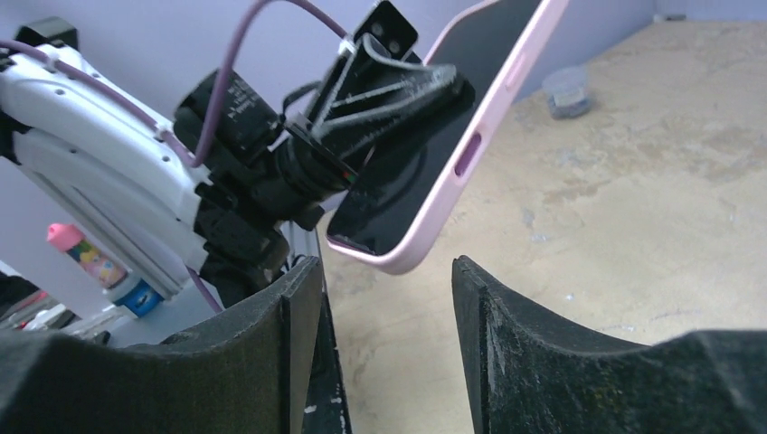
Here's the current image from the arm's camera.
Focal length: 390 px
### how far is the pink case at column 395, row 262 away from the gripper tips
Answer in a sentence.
The gap between the jaw tips and the pink case at column 395, row 262 is about 6 mm.

